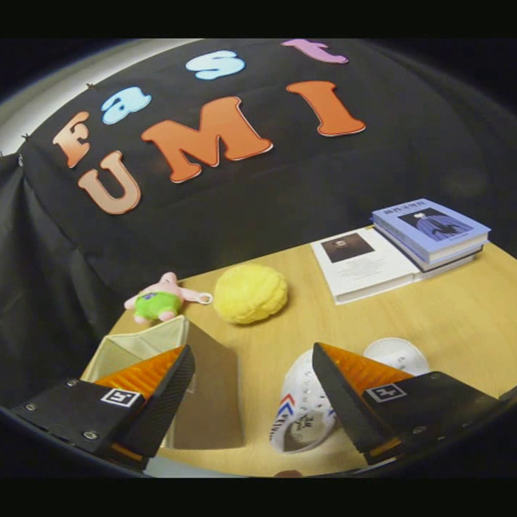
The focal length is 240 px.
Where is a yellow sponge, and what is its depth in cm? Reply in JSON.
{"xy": [249, 293], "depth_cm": 42.3}
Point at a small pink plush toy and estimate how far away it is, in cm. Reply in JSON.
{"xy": [156, 302], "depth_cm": 55.7}
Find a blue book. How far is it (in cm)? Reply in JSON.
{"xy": [437, 234], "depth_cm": 33.5}
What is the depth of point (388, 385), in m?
0.076
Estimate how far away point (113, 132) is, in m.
0.568
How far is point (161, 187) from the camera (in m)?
0.695
